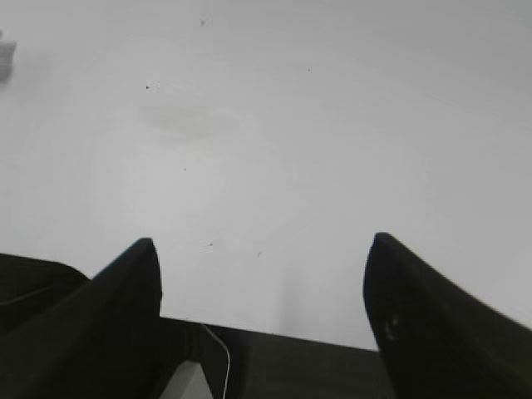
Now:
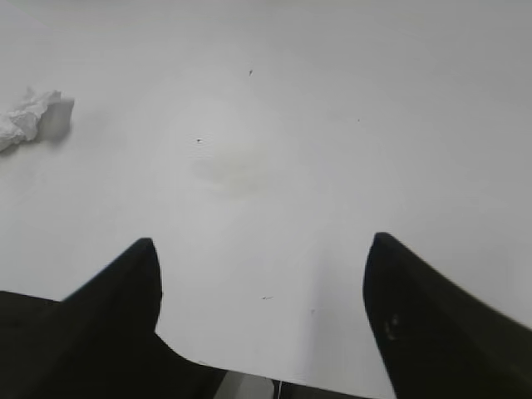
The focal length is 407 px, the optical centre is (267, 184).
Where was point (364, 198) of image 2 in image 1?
[311, 146]
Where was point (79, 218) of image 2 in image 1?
[14, 161]
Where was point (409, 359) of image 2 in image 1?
on the gripper
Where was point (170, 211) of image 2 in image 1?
[115, 156]
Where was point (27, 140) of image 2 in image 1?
out of view
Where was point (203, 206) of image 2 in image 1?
[149, 151]
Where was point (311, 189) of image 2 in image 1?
[260, 136]
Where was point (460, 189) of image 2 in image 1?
[399, 139]
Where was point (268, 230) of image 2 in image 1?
[216, 176]
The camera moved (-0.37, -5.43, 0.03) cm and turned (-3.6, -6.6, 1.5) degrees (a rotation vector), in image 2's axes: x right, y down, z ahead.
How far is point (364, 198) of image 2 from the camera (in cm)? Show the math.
Same point in image 1: (311, 146)
Lens distortion: small
With the camera's turn undone = (311, 146) rotated by (3.6, 6.6, -1.5) degrees = (358, 117)
Shift in y = 117 - 198 = -81 px
Pixels from centre = 117 - 184 = -67 px
Depth = (focal length × move down - pixels from centre × move ahead) / shift = (407 × (-5.43) - (-67) × 0.03) / (-81) = (-2210.01 - (-2.01)) / (-81) = -2208 / (-81) = 27.3 cm
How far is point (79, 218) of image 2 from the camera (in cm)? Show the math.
Same point in image 1: (14, 161)
Lens distortion: small
With the camera's turn undone = (14, 161) rotated by (3.6, 6.6, -1.5) degrees = (73, 143)
Shift in y = 143 - 218 = -75 px
Pixels from centre = 143 - 184 = -41 px
Depth = (focal length × move down - pixels from centre × move ahead) / shift = (407 × (-5.43) - (-41) × 0.03) / (-75) = (-2210.01 - (-1.23)) / (-75) = -2208.78 / (-75) = 29.5 cm
